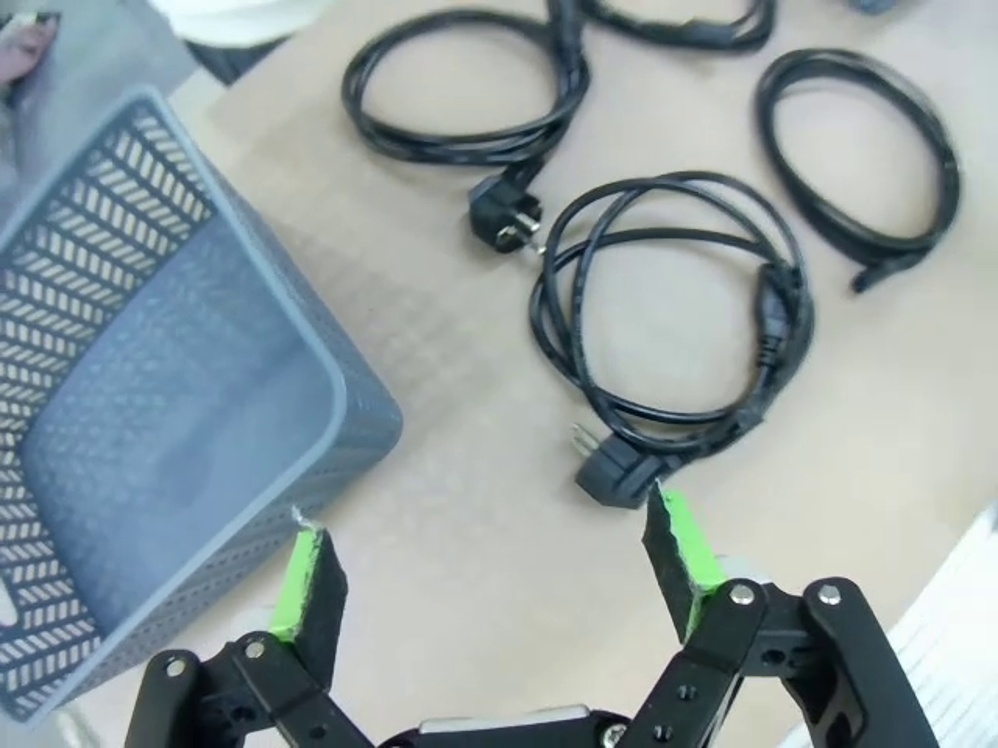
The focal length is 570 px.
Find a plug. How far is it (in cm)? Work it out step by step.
Location: (618, 474)
Opposite edges: (607, 505), (629, 443)
Apparent span = sqrt((629 - 607)^2 + (505 - 443)^2) = 66 px
Actual span: about 3.3 cm
Depth = focal length * actual span / apparent span = 570 * 3.3 / 66 = 28.5 cm
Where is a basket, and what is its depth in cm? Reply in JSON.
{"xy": [189, 398], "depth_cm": 32.7}
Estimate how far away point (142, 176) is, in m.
0.269
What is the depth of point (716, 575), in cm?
10.4
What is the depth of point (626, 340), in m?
0.312
